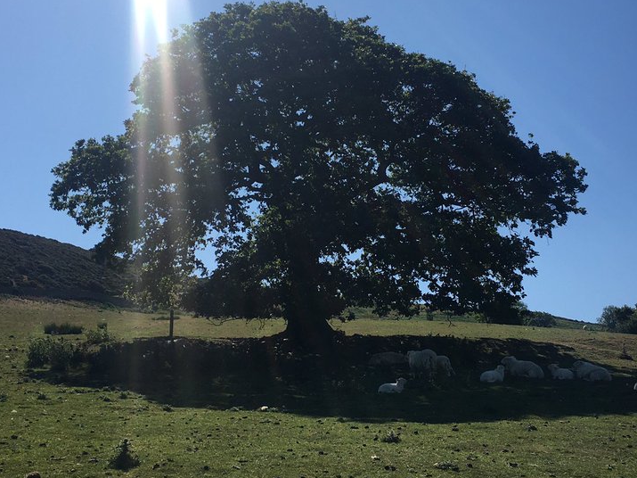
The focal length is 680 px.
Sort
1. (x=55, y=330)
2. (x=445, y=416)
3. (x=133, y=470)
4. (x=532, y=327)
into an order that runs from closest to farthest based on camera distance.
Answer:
(x=133, y=470), (x=445, y=416), (x=55, y=330), (x=532, y=327)

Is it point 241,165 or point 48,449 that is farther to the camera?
point 241,165

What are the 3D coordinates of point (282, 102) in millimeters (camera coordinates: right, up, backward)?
(-1727, 6623, -32461)

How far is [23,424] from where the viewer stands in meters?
16.3

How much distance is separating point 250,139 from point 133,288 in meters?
9.97

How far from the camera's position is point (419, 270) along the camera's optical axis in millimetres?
33540

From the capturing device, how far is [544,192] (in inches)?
1301

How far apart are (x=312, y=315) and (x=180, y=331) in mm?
11339

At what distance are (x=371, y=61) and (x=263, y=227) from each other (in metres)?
9.64

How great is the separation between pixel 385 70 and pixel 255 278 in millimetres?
11853

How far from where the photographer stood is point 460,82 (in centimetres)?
3261

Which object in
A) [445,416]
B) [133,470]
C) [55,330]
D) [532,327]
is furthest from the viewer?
[532,327]

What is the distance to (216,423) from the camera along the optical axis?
17.9 metres

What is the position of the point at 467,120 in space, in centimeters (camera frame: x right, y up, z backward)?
(705, 563, -3218)

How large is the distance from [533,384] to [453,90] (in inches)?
557

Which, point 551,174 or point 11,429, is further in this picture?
point 551,174

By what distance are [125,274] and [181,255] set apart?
7.73 meters

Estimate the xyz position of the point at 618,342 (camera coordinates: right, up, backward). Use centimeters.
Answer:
(1693, -580, -3927)

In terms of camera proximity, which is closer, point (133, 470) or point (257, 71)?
point (133, 470)

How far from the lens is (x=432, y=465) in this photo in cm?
1337

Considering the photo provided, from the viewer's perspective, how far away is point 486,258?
107 ft

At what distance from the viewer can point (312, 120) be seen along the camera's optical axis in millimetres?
32893

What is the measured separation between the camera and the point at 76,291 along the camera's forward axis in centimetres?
7874
